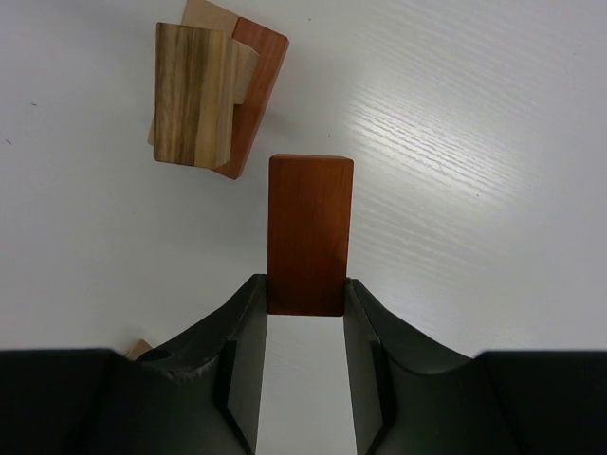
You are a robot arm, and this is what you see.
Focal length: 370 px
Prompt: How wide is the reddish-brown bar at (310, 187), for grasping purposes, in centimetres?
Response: roughly 2.9 centimetres

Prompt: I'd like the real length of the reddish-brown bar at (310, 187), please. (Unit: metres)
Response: Somewhere around 0.060 metres.

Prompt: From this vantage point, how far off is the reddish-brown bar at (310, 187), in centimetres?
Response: Close to 13.1 centimetres.

